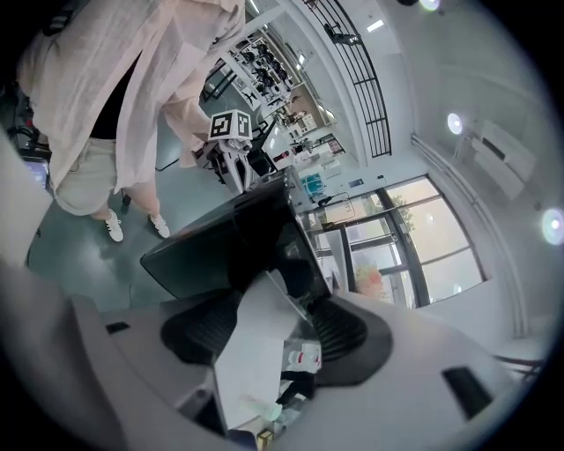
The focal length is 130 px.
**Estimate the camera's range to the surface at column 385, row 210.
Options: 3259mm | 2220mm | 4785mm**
3259mm

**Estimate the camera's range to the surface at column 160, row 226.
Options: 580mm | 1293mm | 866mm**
866mm

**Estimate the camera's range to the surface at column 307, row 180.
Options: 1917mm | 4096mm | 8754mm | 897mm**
4096mm

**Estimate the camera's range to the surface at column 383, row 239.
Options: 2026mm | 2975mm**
2975mm

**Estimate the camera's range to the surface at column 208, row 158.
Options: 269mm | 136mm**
269mm

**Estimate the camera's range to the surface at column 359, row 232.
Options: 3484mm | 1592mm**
3484mm

